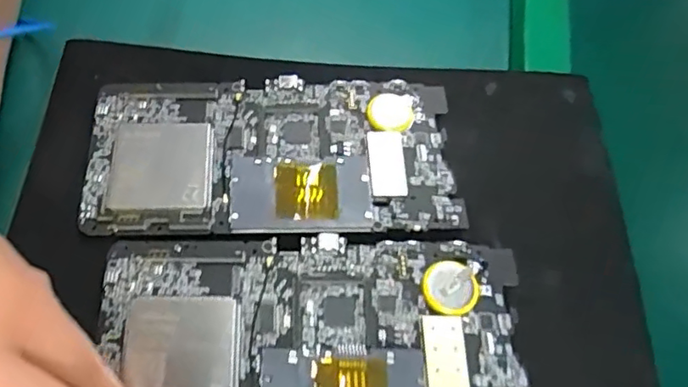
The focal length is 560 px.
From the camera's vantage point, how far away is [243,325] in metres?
0.210

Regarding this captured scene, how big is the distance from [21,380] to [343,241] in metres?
0.120

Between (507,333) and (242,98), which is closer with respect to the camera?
(507,333)

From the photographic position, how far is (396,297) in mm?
219

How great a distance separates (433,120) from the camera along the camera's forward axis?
0.835ft

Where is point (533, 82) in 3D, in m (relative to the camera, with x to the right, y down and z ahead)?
(0.087, -0.052, 0.275)

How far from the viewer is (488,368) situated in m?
0.212

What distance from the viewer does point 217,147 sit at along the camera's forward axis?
0.778 ft

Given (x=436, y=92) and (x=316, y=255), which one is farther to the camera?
(x=436, y=92)

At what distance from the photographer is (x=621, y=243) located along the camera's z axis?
24.1 cm

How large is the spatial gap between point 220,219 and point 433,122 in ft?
0.336

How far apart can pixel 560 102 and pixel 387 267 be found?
119mm

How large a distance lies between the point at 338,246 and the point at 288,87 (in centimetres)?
7.8

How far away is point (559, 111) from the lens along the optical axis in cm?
26.8

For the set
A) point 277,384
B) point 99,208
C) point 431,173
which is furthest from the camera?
point 431,173

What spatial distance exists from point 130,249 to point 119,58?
0.100 metres

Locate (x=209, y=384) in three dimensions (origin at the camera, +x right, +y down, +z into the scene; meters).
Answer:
(-0.048, 0.068, 0.200)

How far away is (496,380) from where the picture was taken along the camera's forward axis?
0.692 ft

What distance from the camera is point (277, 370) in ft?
0.658

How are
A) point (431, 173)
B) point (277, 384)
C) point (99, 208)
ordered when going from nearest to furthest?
point (277, 384), point (99, 208), point (431, 173)

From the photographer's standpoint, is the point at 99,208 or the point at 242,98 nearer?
the point at 99,208

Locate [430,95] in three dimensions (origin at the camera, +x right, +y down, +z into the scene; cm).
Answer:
(3.8, -4.4, 25.9)

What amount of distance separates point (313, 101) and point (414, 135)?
0.154 feet
